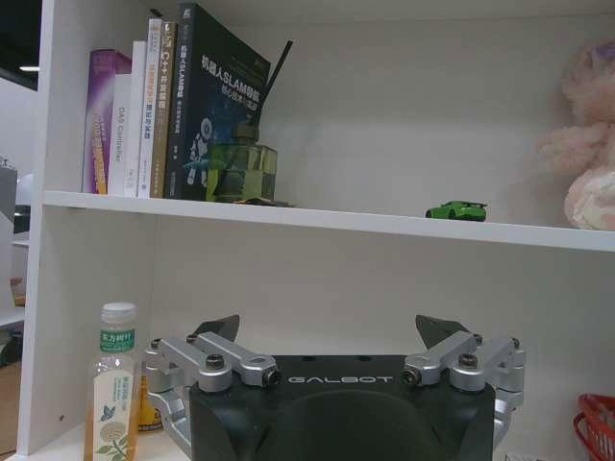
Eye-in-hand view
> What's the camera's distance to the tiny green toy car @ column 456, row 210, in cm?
41
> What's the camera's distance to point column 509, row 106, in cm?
56
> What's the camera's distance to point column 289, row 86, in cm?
64
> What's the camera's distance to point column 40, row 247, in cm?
47
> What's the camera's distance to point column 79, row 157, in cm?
52
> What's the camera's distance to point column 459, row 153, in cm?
58
